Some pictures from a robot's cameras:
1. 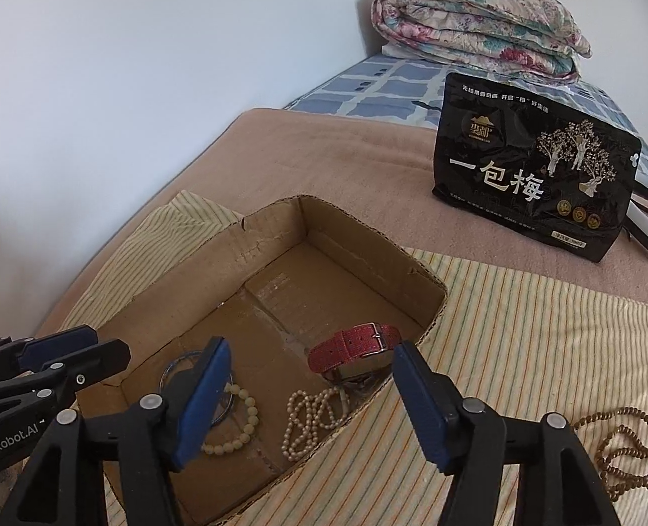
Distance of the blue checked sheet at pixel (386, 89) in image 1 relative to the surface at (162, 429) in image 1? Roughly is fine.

77 cm

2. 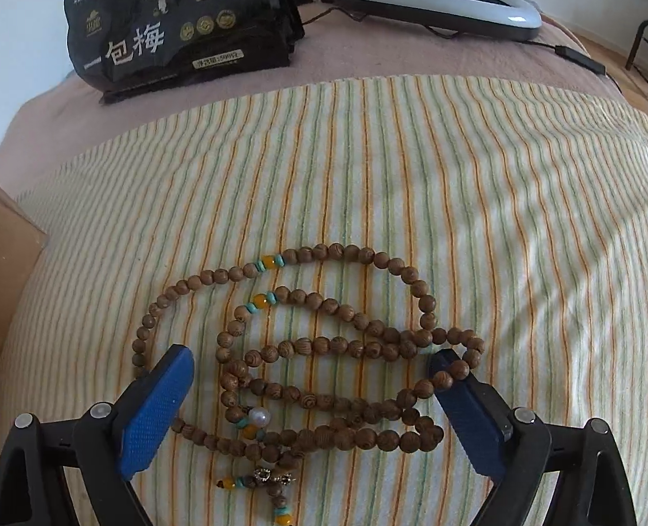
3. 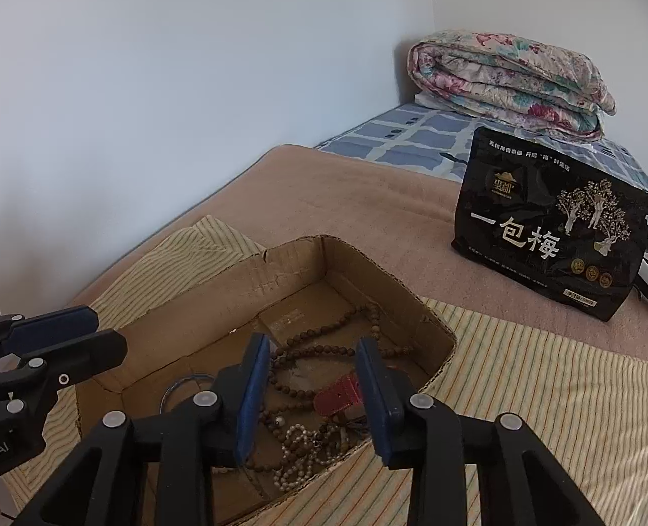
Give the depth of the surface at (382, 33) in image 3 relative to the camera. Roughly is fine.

76 cm

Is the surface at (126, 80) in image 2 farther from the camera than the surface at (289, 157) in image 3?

No

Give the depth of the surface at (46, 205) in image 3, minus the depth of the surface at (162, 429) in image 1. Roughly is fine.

21 cm

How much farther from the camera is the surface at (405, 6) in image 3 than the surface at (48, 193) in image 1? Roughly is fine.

53 cm

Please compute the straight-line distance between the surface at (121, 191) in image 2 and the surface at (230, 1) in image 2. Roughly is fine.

16 cm

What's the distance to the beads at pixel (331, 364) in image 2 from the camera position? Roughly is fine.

11 cm

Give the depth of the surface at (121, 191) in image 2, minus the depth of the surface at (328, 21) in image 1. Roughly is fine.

-50 cm

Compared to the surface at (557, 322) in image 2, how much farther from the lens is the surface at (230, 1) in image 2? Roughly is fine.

5 cm

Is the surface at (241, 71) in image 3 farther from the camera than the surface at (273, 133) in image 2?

Yes

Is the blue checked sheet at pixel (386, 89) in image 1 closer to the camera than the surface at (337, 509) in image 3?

No

